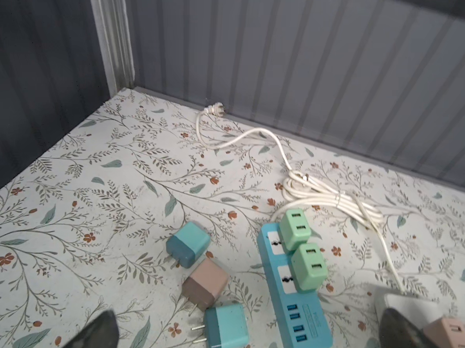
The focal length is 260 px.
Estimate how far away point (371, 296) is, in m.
0.374
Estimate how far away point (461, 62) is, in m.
0.459
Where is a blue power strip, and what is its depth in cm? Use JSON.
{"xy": [295, 305], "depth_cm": 31.8}
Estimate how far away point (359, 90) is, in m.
0.532
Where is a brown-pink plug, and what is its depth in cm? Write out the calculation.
Position in the image: (205, 283)
Edge pixels: (191, 273), (219, 295)
Size in the image = sqrt((219 - 191)^2 + (295 - 273)^2) = 36 px
Real size ≈ 4.2 cm
Distance = focal length * real size / size in the image = 260 * 4.2 / 36 = 30.3 cm
